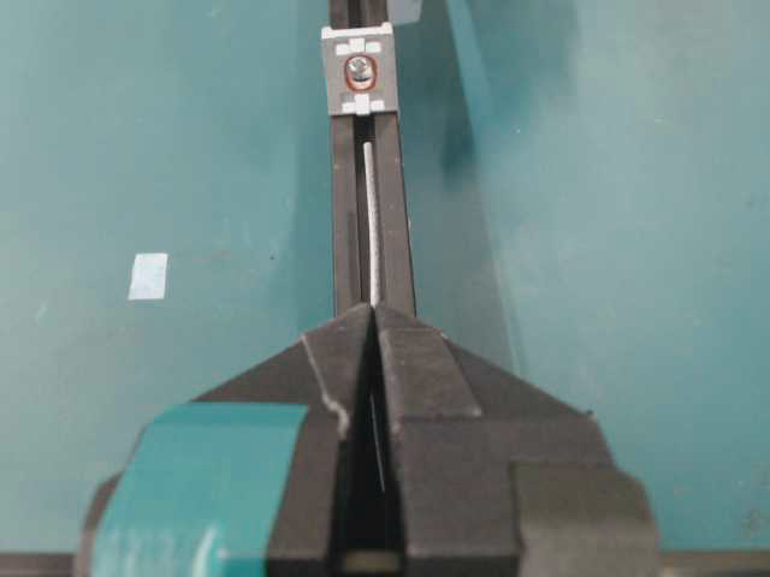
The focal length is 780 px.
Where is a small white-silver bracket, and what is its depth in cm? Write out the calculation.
Position in the image: (359, 54)
Endpoints: (325, 72), (394, 67)
Apparent span = sqrt((394 - 325)^2 + (72 - 67)^2) = 69 px
Actual span: about 1.9 cm
Depth = focal length * actual span / apparent span = 780 * 1.9 / 69 = 21.5 cm
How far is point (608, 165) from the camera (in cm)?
26.3
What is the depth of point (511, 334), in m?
0.226
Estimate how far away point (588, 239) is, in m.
0.245
